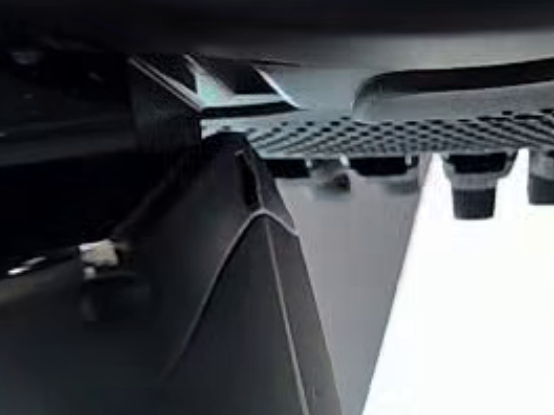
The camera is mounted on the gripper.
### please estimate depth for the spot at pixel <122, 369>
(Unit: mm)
54 mm

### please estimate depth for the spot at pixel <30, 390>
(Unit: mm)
52 mm

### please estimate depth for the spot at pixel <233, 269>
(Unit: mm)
66 mm

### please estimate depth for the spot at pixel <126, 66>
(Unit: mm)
65 mm

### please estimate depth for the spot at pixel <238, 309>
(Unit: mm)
65 mm

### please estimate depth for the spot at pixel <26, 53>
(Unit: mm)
66 mm

